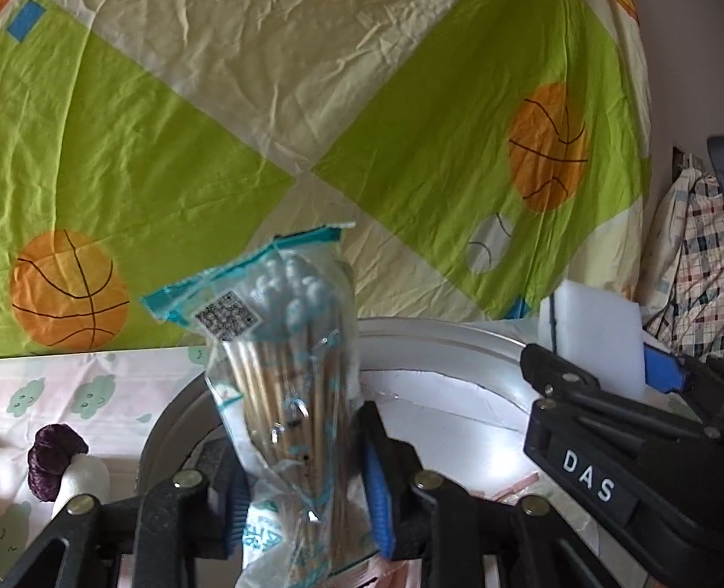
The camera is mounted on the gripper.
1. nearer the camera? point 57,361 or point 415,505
point 415,505
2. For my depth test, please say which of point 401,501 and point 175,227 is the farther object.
point 175,227
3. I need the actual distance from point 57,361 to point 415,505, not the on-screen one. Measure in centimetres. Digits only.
41.4
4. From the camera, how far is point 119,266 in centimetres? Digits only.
28.0
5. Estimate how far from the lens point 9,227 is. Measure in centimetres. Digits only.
21.5
